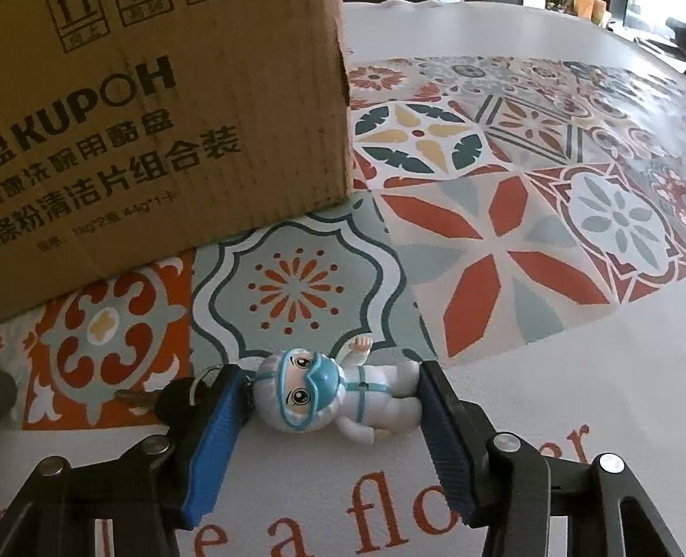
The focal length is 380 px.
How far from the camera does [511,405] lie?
119mm

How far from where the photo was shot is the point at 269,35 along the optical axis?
0.104m

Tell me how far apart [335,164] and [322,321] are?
6.8 cm

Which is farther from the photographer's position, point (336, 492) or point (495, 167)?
point (495, 167)

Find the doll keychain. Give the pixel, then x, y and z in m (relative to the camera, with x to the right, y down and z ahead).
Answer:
(340, 393), at (0.000, 0.033, 0.104)

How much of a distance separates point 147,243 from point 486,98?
25.7cm

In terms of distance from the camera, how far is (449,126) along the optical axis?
228mm

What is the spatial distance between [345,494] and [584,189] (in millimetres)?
204

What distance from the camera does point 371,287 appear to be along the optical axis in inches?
6.02

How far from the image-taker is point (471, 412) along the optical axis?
89 mm

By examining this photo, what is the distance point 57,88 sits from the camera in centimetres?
8.6

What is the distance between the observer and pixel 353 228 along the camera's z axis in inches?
6.83

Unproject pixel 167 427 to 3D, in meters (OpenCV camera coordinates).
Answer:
(-0.064, 0.055, 0.120)

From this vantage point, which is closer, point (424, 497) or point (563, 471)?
point (563, 471)

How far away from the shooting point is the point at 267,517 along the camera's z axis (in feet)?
0.331

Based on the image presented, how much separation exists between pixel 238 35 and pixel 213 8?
0.013 meters

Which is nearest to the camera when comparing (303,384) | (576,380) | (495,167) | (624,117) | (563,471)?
(563,471)

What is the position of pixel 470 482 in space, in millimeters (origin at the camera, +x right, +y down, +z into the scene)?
(27, 43, 67)
